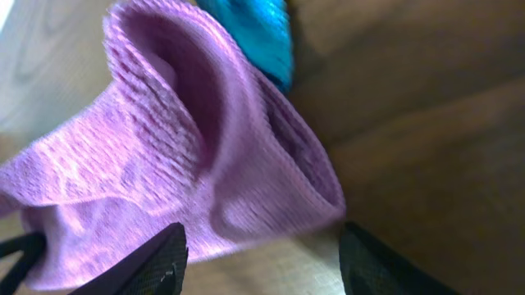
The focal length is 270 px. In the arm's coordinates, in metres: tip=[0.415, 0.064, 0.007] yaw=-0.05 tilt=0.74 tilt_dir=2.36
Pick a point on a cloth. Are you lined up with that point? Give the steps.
Cloth: pixel (95, 174)
Where the gripper would land, going straight down: (275, 236)
Error right in the picture ≈ -0.122 m
Error up in the picture ≈ 0.019 m
Picture right, in the arm's axes = (cos(yaw), sin(yaw)) = (cos(-0.05), sin(-0.05)) = (0.999, -0.050)
Picture up, in the arm's axes = (-sin(yaw), cos(yaw)) = (0.050, 0.999)
Move = error right * picture right + error up * picture up = -0.122 * (0.999, -0.050) + 0.019 * (0.050, 0.999) = (-0.121, 0.025) m
Target = tip + move = (0.415, 0.064) + (-0.121, 0.025) = (0.294, 0.089) m
Length of the move = sqrt((-0.121)^2 + 0.025^2) = 0.124 m
Lined up (within 0.02 m)? 0.124 >= 0.02, so no
